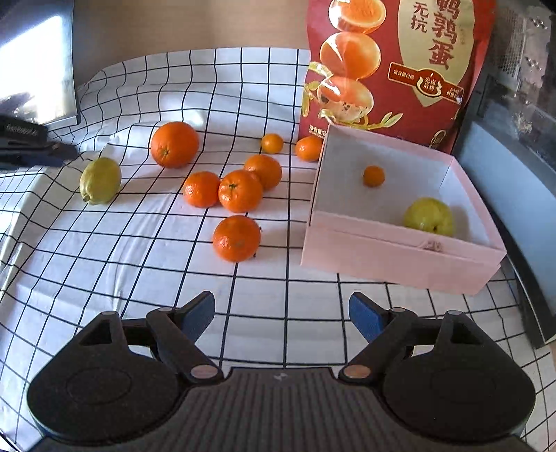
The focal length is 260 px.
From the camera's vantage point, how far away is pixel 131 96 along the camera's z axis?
0.358 meters

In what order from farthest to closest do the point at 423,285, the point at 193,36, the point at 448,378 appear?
the point at 193,36 → the point at 423,285 → the point at 448,378

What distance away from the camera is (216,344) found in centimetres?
18.2

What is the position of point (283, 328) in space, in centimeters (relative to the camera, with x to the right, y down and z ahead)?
(0.2, 7.5, 19.6)

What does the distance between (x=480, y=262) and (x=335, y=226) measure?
0.150m

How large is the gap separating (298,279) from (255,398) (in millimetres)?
185

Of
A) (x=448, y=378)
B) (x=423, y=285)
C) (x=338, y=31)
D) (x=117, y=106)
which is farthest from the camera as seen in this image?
(x=117, y=106)

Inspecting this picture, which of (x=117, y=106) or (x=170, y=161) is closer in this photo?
(x=170, y=161)

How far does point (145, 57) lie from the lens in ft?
1.151

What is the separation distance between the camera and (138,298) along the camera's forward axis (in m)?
0.202

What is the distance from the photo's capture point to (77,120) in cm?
29.0

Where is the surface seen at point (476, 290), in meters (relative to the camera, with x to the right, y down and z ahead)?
(0.208, 0.061, 0.215)

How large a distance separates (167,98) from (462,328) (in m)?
0.461

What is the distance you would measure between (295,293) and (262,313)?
0.034 m

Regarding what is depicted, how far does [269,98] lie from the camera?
16.20 inches

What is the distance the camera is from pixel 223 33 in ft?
1.096

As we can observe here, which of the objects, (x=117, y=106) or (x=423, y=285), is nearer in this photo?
(x=423, y=285)

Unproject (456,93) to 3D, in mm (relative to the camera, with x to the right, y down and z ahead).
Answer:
(241, -193, 258)

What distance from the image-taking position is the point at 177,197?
0.996 ft

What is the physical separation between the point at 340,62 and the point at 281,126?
14.9 centimetres

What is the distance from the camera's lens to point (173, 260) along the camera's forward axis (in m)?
0.237

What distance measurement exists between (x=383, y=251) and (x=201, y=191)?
0.638 ft

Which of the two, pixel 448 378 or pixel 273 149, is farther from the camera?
pixel 273 149
